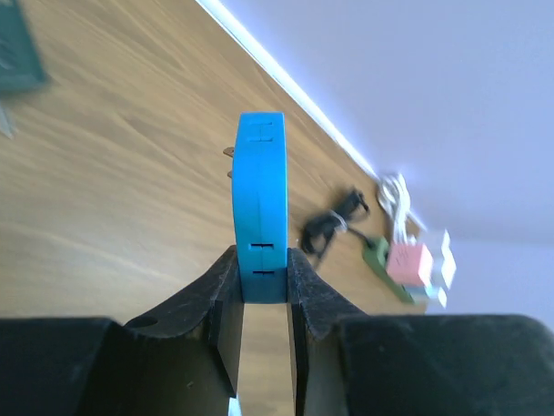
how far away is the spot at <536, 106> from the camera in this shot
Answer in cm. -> 39.1
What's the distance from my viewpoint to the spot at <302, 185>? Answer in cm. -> 49.2
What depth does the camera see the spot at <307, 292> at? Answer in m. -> 0.094
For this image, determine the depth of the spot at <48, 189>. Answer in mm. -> 256
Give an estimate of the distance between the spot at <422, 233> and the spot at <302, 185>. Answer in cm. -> 38.6
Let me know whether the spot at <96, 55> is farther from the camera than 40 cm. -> nope
